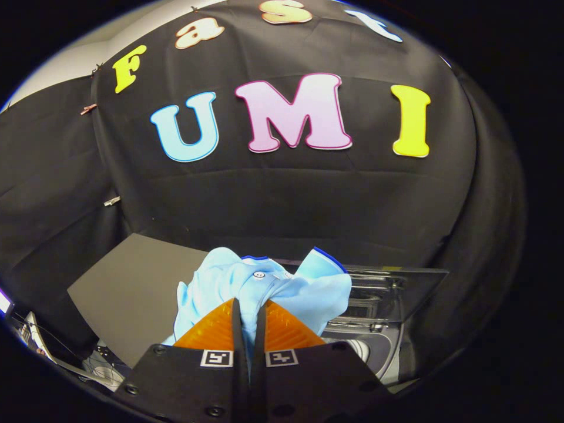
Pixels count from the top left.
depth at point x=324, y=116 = 56.1 centimetres
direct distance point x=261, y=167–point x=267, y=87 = 35.0 centimetres
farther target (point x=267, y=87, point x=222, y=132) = point x=222, y=132
